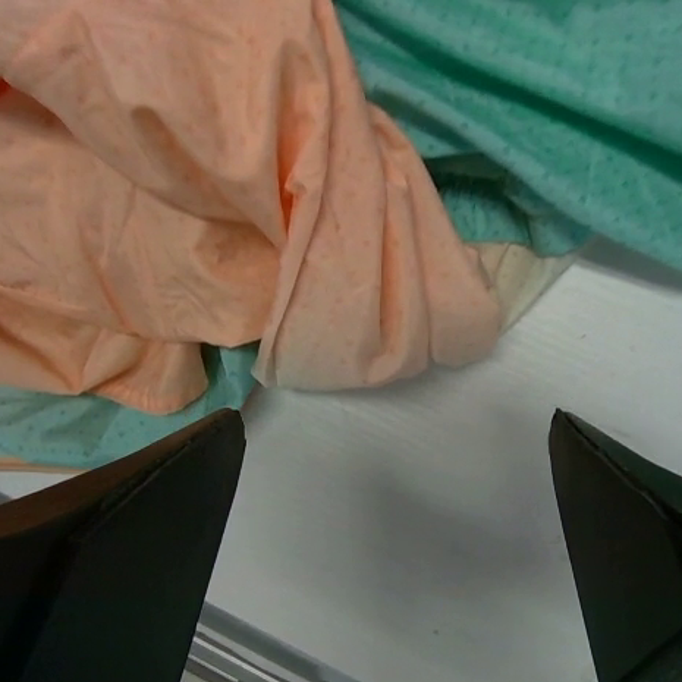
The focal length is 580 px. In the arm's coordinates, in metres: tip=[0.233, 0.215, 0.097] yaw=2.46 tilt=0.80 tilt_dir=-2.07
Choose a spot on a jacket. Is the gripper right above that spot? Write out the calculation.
Jacket: at (170, 191)
Going straight down, the gripper lands at: (443, 381)
Error right in the image ≈ -0.065 m
Error up in the image ≈ 0.062 m
Image right, in the arm's axes = (cos(yaw), sin(yaw)) = (cos(2.46), sin(2.46)) = (-0.777, 0.630)
Image up, in the arm's axes = (-sin(yaw), cos(yaw)) = (-0.630, -0.777)
Move = error right * image right + error up * image up = -0.065 * (-0.777, 0.630) + 0.062 * (-0.630, -0.777) = (0.011, -0.089) m
Goal = tip + move = (0.233, 0.215) + (0.011, -0.089) = (0.244, 0.126) m
Distance to move = sqrt(0.011^2 + (-0.089)^2) = 0.090 m
Lined up (within 0.02 m)? 0.090 >= 0.02, so no
